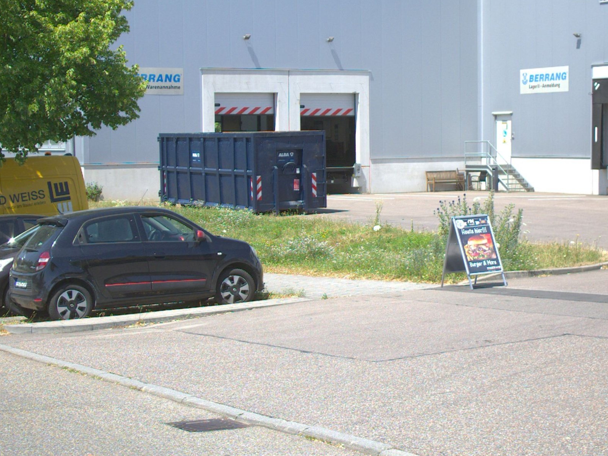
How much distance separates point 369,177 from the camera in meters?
54.0

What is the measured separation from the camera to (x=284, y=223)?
34480mm

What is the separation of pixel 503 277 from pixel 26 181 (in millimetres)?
11440

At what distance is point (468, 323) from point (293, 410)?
17.3 ft

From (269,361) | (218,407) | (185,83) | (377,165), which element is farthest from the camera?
(377,165)

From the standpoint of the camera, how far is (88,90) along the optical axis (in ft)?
80.1

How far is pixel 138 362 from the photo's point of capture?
13.6 metres

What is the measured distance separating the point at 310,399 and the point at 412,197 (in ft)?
118

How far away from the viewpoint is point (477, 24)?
185 ft

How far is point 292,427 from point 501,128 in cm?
4820

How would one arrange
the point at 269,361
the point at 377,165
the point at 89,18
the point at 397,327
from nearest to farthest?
the point at 269,361 < the point at 397,327 < the point at 89,18 < the point at 377,165

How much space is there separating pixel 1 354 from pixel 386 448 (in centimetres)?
769

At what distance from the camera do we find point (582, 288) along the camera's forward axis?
1840cm

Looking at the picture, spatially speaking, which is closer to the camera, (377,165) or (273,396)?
(273,396)

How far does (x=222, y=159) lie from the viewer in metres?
40.7

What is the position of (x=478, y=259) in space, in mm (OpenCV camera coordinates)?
(2479, 448, 18607)

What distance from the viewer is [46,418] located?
10.2 m

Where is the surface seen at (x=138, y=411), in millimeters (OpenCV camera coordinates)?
(-1344, 1480, 10592)

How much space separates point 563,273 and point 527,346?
303 inches

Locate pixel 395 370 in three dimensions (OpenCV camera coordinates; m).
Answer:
(0.83, 1.29, 11.93)

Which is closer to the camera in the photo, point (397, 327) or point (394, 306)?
point (397, 327)

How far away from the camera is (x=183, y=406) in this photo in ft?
35.7

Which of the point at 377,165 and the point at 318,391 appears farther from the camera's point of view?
the point at 377,165
